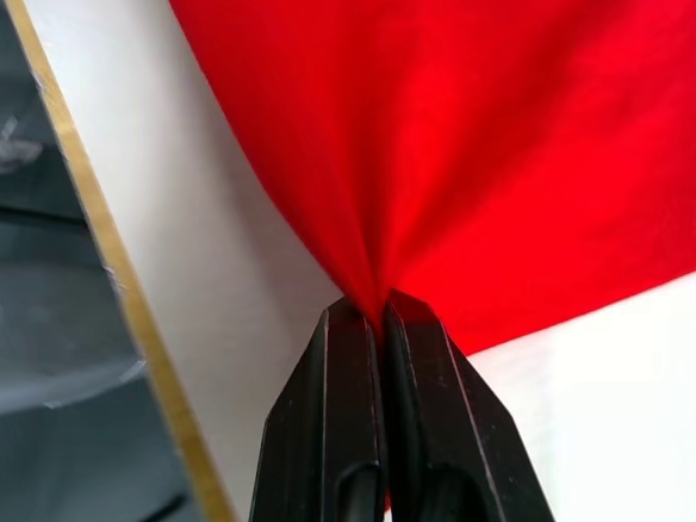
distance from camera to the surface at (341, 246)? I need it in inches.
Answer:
It's about 4.1 inches away.
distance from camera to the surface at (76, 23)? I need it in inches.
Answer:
It's about 5.5 inches away.
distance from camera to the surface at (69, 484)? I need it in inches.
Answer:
It's about 29.6 inches away.
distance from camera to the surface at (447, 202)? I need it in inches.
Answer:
It's about 4.3 inches away.
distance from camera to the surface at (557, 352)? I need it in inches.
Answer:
It's about 4.4 inches away.
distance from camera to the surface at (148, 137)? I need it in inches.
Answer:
It's about 5.1 inches away.
